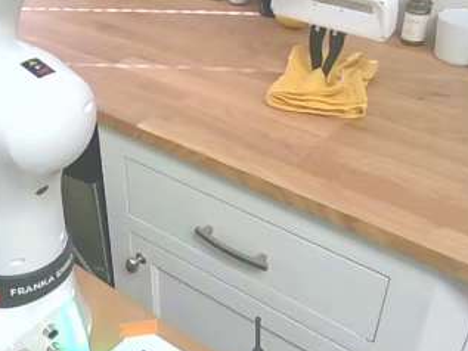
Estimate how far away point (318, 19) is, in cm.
92.7
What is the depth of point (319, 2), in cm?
91.1
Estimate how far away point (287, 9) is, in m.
0.951
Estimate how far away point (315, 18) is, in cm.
92.9
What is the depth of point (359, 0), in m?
0.874
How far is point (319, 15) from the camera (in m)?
0.922
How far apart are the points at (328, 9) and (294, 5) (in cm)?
5.8
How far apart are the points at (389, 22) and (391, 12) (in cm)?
1.6
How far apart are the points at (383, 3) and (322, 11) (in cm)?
10.0
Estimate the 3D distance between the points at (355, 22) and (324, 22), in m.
0.051
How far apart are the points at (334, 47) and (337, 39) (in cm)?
1.7
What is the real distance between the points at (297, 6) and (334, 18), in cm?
6.5
